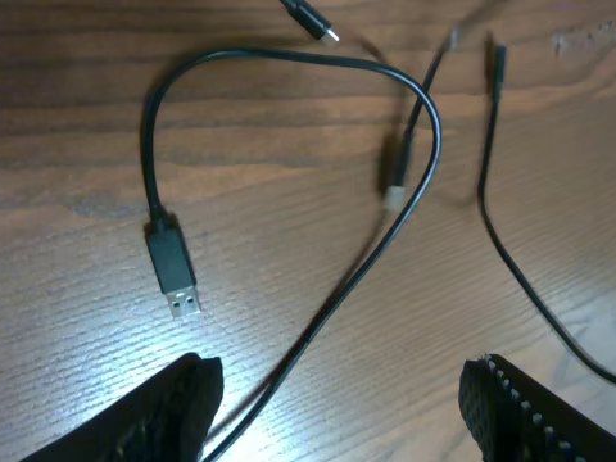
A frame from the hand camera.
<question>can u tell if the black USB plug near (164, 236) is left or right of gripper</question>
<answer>Left</answer>
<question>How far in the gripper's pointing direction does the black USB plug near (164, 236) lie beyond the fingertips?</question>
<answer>9.2 cm</answer>
